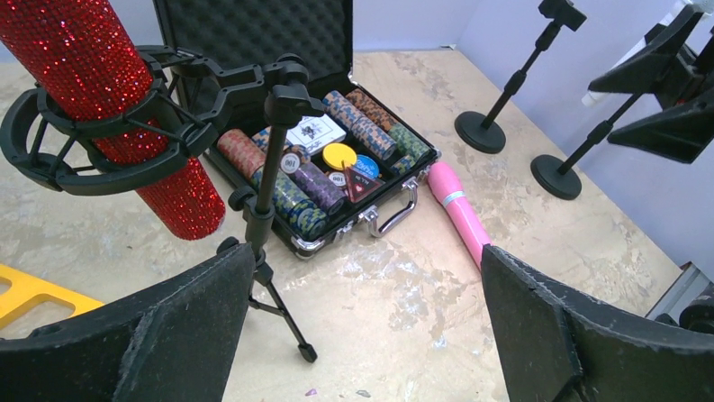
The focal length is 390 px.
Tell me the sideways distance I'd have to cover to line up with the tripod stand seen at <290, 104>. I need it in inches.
It comes to 1.6 inches to the left.
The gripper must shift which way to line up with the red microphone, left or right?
Looks like left.
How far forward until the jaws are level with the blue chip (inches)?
Roughly 12.9 inches ahead of the tips.
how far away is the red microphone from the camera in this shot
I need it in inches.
Its depth is about 5.5 inches.
